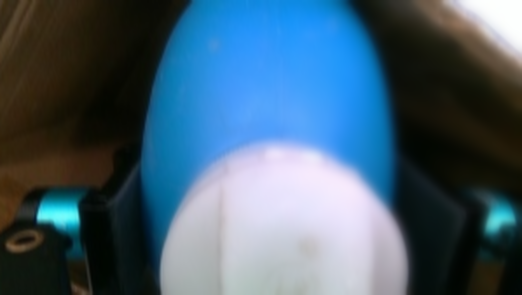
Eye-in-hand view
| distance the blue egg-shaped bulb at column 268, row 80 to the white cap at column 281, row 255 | 0.04 meters |
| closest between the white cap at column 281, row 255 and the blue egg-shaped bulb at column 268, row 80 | the white cap |
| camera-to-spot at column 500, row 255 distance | 0.08 meters |
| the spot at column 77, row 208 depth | 0.07 meters |
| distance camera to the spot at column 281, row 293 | 0.05 meters |
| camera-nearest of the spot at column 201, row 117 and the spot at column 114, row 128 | the spot at column 201, row 117 |
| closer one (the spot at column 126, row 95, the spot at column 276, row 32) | the spot at column 276, row 32 |
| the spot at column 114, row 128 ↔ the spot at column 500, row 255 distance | 0.18 meters |
